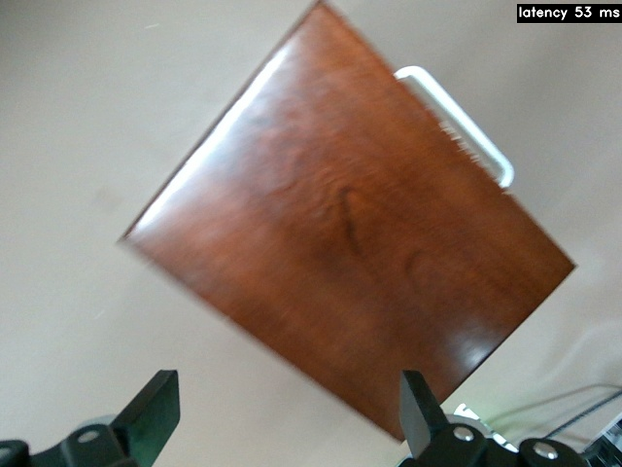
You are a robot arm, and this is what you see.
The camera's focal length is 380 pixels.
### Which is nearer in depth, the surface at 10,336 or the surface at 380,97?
surface at 380,97

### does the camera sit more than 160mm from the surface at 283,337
yes

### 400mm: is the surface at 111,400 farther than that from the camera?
yes

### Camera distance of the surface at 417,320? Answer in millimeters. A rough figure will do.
359

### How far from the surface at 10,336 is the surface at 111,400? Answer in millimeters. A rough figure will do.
168

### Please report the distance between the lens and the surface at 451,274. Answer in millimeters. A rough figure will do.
352

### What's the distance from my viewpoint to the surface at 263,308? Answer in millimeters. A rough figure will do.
340

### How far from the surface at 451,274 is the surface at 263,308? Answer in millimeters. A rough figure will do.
177

